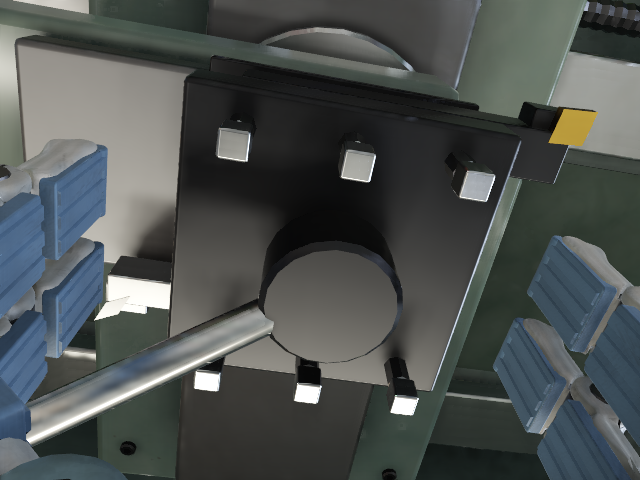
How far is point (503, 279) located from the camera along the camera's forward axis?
0.478 metres

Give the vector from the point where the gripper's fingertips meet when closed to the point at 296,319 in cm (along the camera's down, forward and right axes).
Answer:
(1.6, 0.8, -0.7)

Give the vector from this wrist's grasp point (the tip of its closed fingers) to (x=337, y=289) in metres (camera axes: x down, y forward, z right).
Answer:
(0.007, 0.004, 0.005)

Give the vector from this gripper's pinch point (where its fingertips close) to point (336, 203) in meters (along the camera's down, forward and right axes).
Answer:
(-0.020, 0.026, 0.005)

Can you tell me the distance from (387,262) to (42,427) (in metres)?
0.105

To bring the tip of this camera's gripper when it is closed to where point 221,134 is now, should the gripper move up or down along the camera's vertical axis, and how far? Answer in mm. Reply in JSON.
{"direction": "up", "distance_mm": 36}

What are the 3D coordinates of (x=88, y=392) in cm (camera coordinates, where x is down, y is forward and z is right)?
(4.2, 14.4, -6.4)

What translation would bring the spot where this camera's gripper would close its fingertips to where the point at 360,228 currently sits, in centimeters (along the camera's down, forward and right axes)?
(-1.1, 1.2, 1.2)

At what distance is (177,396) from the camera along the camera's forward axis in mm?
443

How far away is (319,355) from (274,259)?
34 millimetres

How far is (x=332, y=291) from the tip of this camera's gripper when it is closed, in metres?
0.009

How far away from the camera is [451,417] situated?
1.709 feet

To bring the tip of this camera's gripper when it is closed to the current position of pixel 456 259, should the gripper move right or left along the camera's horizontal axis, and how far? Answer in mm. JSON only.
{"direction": "right", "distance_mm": 48}

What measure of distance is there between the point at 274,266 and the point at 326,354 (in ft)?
0.113

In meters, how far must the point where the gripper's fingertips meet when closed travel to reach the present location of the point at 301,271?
0.006

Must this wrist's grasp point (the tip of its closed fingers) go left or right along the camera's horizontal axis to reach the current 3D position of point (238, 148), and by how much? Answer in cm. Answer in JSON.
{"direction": "left", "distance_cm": 2.3}

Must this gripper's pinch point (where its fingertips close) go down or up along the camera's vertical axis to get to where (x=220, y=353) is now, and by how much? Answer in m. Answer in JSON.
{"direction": "down", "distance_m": 0.026}

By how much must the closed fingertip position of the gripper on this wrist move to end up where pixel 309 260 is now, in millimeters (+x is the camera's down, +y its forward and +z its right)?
(-2, -1, -3)

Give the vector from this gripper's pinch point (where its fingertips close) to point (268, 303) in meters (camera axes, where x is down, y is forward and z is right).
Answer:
(0.011, 0.005, -0.016)

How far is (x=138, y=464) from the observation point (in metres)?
0.478
